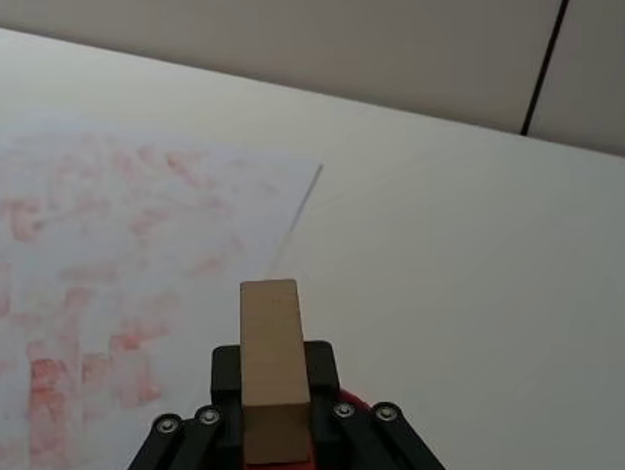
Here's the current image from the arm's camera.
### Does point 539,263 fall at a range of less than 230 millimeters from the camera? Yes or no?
no

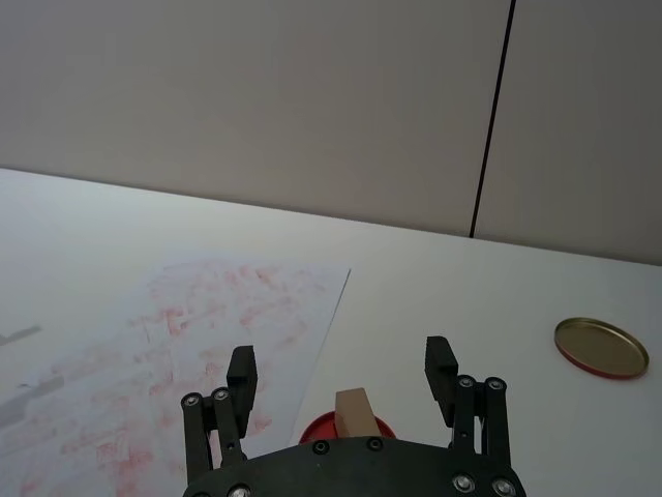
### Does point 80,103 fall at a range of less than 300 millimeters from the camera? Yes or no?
no

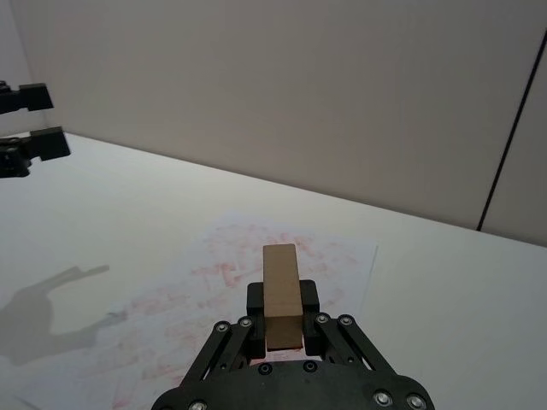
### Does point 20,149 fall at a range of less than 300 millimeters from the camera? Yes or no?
yes

